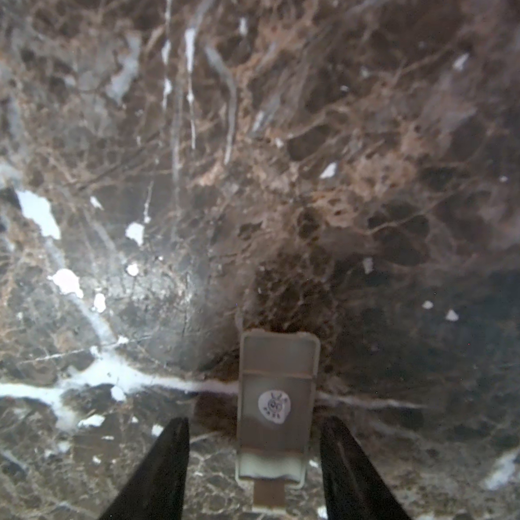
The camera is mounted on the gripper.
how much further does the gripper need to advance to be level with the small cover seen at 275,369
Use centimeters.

0.6

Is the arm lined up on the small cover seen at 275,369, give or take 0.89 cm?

No

